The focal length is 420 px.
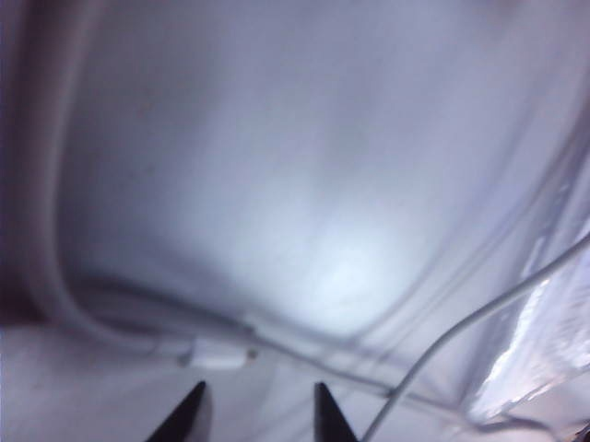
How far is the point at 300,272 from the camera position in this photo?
108 millimetres

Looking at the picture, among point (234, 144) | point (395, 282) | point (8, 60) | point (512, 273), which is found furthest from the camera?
point (512, 273)

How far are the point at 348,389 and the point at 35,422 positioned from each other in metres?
0.095

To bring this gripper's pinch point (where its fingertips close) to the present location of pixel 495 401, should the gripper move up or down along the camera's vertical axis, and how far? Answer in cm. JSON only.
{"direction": "down", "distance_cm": 4.9}

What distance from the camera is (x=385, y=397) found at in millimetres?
165

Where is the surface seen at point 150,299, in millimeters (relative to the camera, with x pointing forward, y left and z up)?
(92, 33, -17)

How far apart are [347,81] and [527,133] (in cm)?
6.4

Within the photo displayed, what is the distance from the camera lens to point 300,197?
95mm

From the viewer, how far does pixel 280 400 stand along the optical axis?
0.439ft

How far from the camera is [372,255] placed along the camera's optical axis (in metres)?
0.117

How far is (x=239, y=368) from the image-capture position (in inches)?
4.60

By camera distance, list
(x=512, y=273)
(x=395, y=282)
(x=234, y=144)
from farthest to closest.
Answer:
(x=512, y=273), (x=395, y=282), (x=234, y=144)

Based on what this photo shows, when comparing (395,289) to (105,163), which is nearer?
(105,163)

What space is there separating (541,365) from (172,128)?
0.680 feet

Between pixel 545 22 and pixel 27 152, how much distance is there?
11.2 cm

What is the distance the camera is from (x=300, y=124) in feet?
0.279

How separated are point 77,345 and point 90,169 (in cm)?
4.1

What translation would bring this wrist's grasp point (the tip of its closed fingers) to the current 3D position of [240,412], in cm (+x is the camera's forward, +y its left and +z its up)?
(3.2, 1.0, -2.0)

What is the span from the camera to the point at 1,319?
79 millimetres

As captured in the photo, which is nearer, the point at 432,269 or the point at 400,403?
the point at 432,269

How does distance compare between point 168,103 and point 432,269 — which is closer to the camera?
point 168,103

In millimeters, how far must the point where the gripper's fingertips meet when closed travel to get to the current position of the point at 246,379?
28

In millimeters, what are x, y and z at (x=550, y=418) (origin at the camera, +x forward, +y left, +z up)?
(295, -175, -139)

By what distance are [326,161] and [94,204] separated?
4.7 centimetres

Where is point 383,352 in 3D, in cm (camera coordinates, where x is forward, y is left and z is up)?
(14.7, -2.8, -4.6)

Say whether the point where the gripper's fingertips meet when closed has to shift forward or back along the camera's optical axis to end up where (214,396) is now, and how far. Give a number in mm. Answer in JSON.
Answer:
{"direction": "forward", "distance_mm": 23}

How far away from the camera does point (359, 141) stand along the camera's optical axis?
9.4cm
